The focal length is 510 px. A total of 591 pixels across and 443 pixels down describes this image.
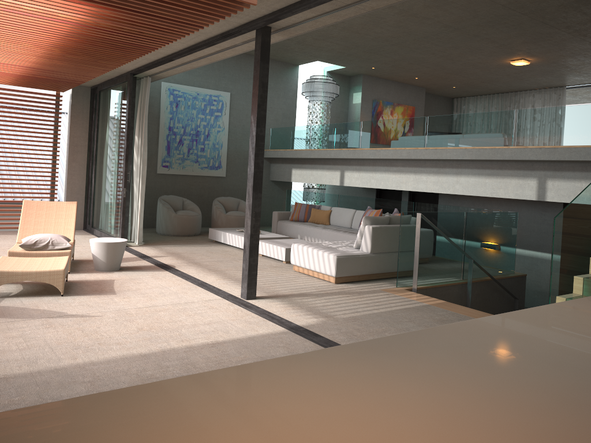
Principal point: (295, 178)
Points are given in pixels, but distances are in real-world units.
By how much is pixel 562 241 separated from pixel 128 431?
15.6 feet

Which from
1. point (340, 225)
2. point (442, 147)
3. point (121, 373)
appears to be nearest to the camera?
point (121, 373)

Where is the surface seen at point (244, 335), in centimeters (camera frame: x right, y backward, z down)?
(-43, -434, 133)

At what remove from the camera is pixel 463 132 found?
8.38 m

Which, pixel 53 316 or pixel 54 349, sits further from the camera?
pixel 53 316

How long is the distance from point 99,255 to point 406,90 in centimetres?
1117

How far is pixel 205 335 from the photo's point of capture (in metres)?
4.28

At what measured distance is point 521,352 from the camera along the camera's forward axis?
4.75ft

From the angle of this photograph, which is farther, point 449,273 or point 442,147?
point 442,147

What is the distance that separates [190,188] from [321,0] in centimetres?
812

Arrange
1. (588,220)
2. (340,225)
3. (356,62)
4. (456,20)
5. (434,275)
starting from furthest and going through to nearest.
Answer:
(356,62) → (340,225) → (456,20) → (434,275) → (588,220)

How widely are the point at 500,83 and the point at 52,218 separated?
12279 mm

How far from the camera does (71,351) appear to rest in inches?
147

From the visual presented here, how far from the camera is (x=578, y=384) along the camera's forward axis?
1229 mm

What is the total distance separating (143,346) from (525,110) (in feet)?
20.5

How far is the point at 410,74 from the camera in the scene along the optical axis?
13891mm

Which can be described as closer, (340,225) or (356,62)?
(340,225)

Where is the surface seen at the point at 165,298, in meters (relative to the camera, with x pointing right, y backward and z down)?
(-1.38, -5.41, 1.27)

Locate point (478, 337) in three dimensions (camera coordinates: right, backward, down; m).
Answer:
(0.56, -1.56, 0.49)

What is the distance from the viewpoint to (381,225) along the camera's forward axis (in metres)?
6.96

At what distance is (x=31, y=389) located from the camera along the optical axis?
3.08 m

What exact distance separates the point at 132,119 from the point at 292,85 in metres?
5.47

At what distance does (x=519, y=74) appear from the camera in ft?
43.1
